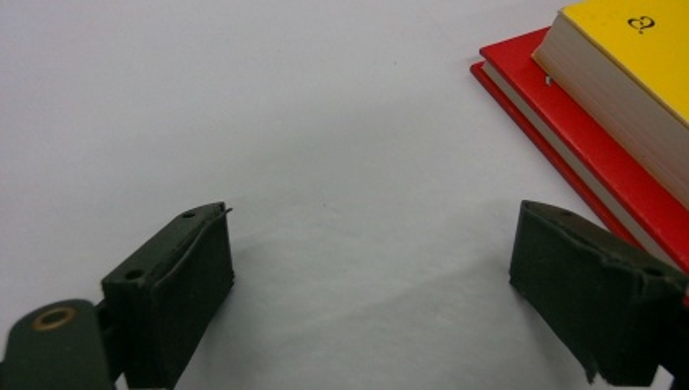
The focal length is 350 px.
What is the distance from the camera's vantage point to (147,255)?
0.064 m

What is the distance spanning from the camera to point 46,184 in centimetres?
11.3

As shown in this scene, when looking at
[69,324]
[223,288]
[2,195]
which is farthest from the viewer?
[2,195]

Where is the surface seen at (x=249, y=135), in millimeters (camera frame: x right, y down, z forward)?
(-34, -21, 124)

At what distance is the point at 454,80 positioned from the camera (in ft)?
0.452

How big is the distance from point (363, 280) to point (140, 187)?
0.077m

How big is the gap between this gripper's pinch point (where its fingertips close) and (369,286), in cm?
2.3

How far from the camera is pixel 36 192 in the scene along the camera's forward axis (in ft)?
0.367

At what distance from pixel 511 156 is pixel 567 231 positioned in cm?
5.6

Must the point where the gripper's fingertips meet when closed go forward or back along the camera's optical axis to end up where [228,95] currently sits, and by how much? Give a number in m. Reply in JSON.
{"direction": "forward", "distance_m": 0.020}

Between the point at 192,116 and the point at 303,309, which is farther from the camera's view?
the point at 192,116

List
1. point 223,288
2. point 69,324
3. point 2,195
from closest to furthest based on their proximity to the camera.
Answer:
point 69,324
point 223,288
point 2,195

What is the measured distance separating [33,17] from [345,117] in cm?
14.8

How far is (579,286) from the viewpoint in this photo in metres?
0.066

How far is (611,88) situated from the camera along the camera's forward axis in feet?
0.343

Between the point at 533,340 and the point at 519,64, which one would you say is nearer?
the point at 533,340

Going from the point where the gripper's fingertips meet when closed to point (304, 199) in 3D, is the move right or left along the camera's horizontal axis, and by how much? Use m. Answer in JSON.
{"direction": "left", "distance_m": 0.022}

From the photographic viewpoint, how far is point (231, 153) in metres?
0.120

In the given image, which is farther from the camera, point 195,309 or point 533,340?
point 533,340

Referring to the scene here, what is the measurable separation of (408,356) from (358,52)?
0.376ft

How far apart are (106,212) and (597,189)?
152mm

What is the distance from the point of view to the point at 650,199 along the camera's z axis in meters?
0.100

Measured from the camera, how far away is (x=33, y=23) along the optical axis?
152mm

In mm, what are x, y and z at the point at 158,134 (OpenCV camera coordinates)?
(-66, -22, 124)

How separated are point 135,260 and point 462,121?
0.110 m

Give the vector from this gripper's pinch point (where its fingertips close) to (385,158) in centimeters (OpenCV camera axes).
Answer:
(0.4, -2.0, 0.6)

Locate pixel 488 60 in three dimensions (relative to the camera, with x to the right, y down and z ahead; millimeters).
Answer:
(53, -50, 130)
